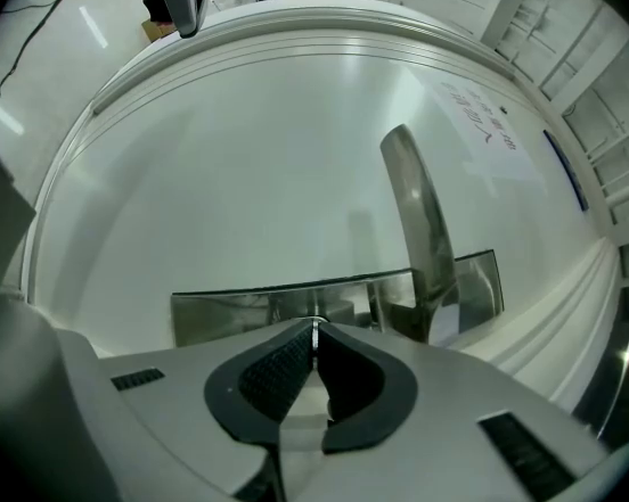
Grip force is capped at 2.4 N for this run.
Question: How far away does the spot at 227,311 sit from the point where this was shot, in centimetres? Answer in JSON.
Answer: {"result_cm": 13.6}

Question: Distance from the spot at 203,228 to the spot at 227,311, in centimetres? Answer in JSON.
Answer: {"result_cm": 8.5}

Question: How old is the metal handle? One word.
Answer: Unknown

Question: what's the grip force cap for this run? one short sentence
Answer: The grip force cap is 2.4 N.

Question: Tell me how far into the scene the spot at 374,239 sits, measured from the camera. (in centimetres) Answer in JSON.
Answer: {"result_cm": 14.9}

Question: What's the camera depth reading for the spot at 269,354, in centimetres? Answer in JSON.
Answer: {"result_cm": 6.8}

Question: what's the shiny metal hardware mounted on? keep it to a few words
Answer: A smooth, pale door

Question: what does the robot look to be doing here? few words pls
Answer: Operating a door handle

